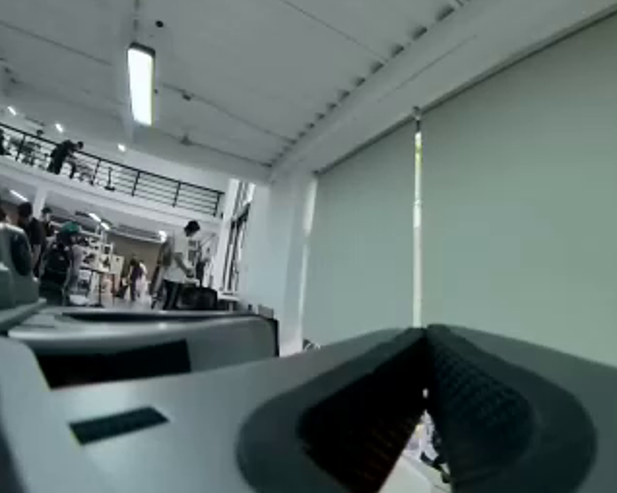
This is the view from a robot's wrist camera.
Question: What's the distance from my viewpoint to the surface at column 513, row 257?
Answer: 1.15 meters

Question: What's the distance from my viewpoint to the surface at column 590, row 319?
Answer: 0.79 meters

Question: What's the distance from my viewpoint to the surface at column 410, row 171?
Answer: 1.93 meters

